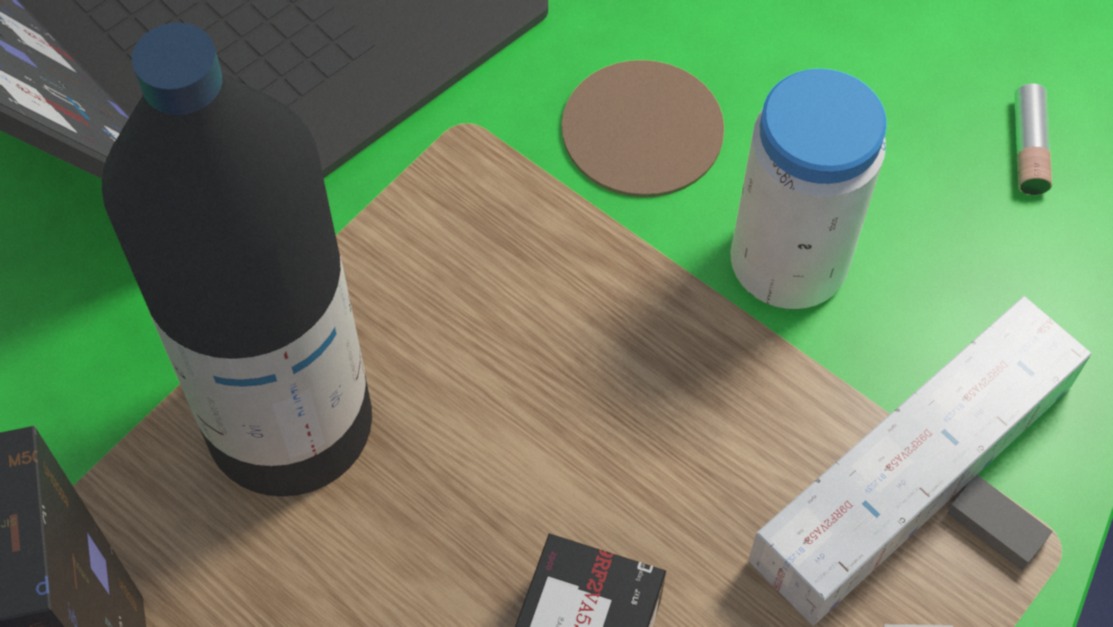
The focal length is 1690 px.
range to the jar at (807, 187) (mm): 815
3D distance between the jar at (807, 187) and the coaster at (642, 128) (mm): 179
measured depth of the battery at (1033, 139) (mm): 953
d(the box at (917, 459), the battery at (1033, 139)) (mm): 227
